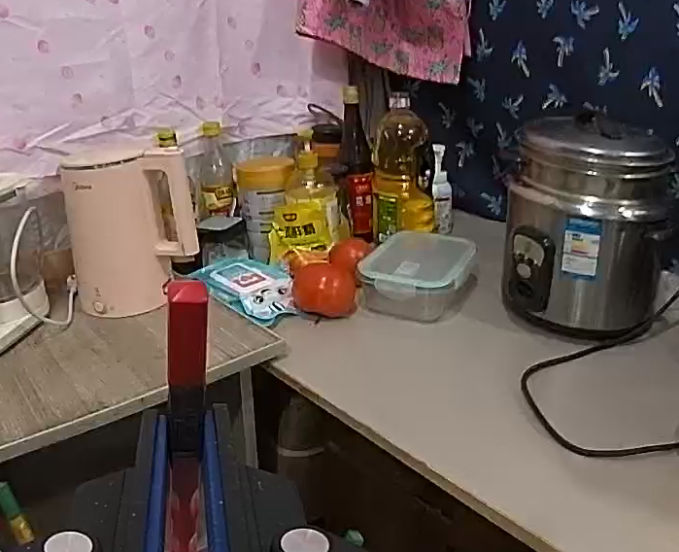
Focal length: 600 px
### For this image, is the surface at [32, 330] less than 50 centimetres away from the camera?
No.

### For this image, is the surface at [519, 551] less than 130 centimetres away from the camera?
Yes.

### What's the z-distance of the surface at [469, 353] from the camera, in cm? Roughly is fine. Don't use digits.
Seventy-seven centimetres.

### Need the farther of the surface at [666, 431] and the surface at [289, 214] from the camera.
The surface at [289, 214].

